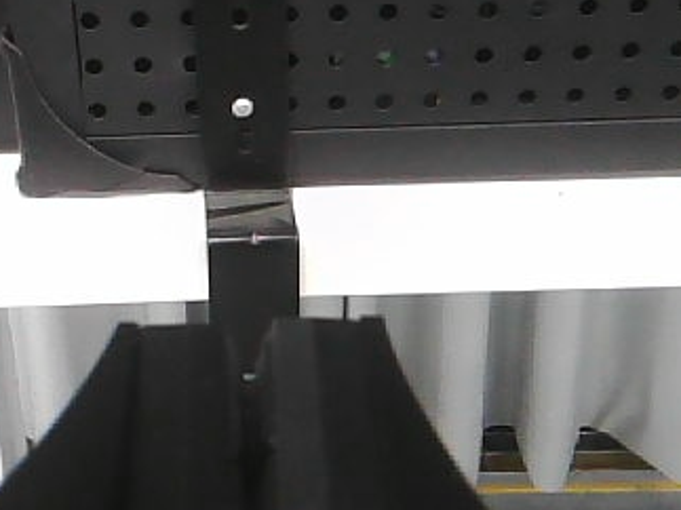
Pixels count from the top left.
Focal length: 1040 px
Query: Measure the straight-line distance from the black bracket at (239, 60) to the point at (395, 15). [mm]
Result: I'd say 52 millimetres.
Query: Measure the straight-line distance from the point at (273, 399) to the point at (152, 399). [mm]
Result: I'd say 11 millimetres.
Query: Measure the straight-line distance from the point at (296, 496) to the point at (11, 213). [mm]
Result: I'd say 286 millimetres.
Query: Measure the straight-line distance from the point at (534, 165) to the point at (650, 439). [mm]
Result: I'd say 1138 millimetres.
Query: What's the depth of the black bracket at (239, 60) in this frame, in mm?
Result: Roughly 329 millimetres.
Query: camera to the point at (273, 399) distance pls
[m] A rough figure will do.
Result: Close to 0.10 metres.
